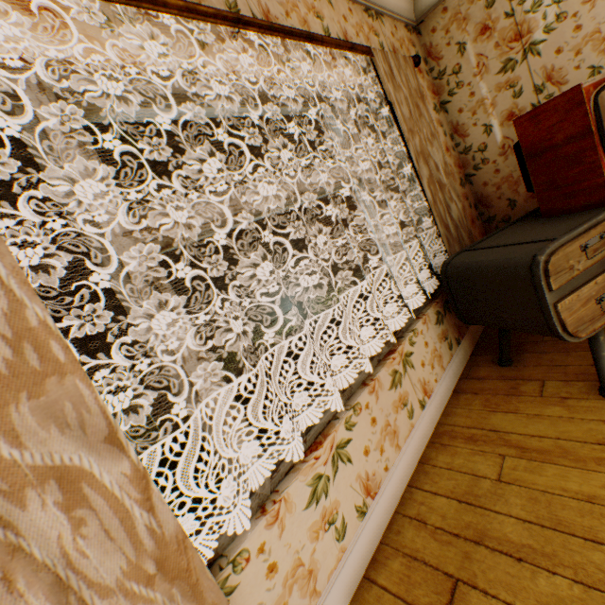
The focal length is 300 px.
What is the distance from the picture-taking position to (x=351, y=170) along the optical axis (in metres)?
2.03

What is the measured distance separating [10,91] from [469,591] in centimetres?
236

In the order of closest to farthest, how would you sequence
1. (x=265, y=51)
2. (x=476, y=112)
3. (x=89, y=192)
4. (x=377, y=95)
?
(x=89, y=192)
(x=265, y=51)
(x=377, y=95)
(x=476, y=112)

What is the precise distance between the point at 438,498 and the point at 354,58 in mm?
2892

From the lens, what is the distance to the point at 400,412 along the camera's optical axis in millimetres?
1840

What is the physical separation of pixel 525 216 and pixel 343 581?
2.58 m

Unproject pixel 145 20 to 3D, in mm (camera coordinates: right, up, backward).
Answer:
(-609, 1092, -1171)

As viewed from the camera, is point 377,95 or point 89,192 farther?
point 377,95

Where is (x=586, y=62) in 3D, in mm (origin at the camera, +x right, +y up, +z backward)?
(2366, 1996, -2520)

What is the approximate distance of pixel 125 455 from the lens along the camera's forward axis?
2.62ft

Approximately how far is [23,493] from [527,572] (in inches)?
66.1

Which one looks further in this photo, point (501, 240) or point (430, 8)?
point (430, 8)

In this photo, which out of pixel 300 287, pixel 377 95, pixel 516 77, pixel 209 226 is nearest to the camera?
pixel 209 226

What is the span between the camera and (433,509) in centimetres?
155

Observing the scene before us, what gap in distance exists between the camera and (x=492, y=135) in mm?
3104

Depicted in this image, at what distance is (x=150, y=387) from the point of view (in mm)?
26391

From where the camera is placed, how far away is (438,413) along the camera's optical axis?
83.3 inches

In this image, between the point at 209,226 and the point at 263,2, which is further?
the point at 263,2

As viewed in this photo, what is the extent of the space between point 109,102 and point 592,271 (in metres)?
2.35

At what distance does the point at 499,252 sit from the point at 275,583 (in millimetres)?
1951

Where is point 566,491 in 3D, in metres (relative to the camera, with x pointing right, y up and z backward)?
(1.19, -0.85, -1.36)

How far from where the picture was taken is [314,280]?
1714 inches

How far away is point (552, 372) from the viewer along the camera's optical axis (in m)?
2.04
